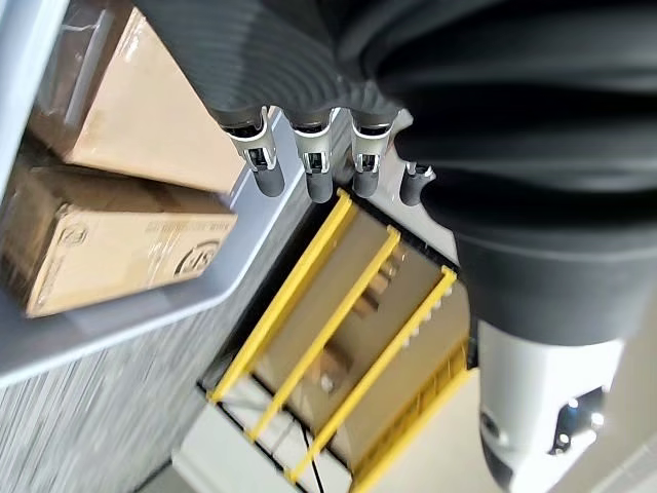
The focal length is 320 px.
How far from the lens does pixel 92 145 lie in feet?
1.107

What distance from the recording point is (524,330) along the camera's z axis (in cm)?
6.4

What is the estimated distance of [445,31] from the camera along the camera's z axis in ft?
0.164

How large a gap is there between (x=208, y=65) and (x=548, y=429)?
117mm

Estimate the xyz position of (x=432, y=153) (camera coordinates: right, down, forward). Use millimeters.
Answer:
(18, -21, 61)

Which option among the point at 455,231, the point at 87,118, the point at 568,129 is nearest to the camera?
the point at 568,129

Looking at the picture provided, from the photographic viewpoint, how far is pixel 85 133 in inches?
12.77

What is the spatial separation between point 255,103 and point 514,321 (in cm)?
8.9

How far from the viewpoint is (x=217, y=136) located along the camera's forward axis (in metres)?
0.464

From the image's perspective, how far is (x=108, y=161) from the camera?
1.188ft

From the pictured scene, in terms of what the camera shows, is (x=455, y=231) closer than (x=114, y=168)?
Yes

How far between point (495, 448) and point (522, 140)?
2.81 inches

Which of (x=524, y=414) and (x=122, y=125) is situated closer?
(x=524, y=414)

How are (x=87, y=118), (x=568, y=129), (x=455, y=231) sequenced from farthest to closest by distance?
(x=87, y=118) → (x=455, y=231) → (x=568, y=129)

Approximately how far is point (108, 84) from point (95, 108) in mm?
26

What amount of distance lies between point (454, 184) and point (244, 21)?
0.179 ft

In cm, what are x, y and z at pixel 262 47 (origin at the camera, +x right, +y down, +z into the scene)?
(-1.7, -4.9, 7.3)

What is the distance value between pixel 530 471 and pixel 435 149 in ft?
0.250

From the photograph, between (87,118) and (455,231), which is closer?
(455,231)

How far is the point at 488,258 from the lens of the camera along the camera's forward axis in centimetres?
6.2

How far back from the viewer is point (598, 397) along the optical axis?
6.7 centimetres

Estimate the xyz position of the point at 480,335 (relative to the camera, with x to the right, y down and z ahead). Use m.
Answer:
(0.034, 0.016, 0.075)

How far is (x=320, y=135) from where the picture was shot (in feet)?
0.479
